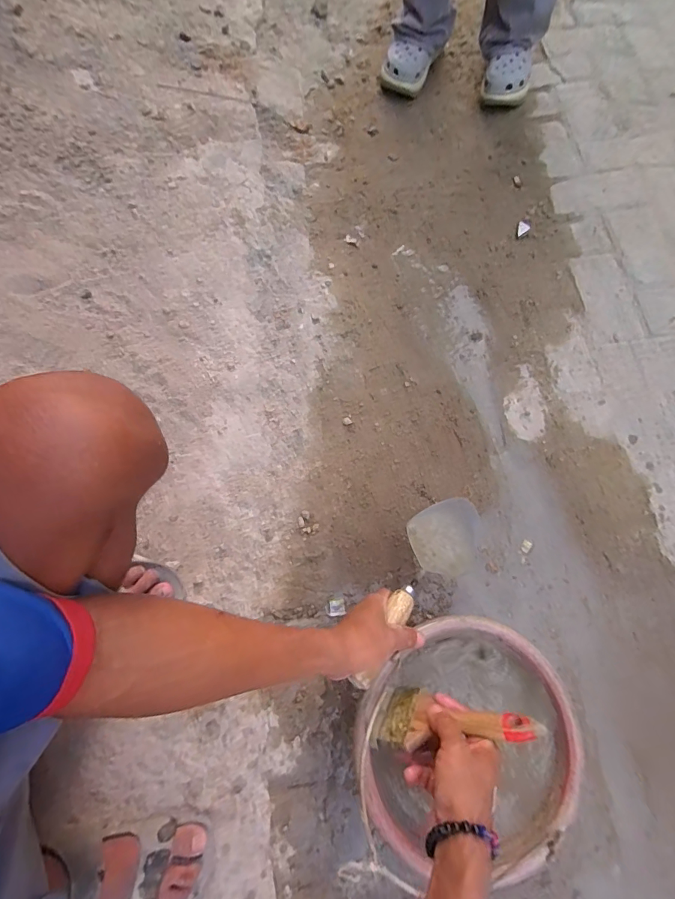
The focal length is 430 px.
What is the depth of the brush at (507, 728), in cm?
44.5
